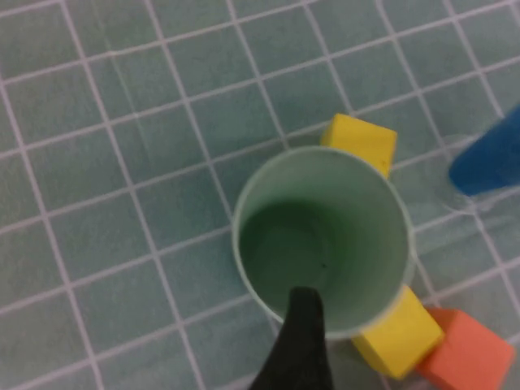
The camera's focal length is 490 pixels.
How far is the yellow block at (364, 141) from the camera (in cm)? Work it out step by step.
Actual size ≈ 4.0 cm
Edge pixels: (330, 124), (392, 155)
Apparent size = √((392 − 330)² + (155 − 124)²) = 69 px
Depth = focal length × actual size / apparent size = 490 × 4.0 / 69 = 28.4 cm
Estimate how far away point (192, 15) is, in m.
0.334
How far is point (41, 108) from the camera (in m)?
0.302
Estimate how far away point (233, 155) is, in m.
0.312
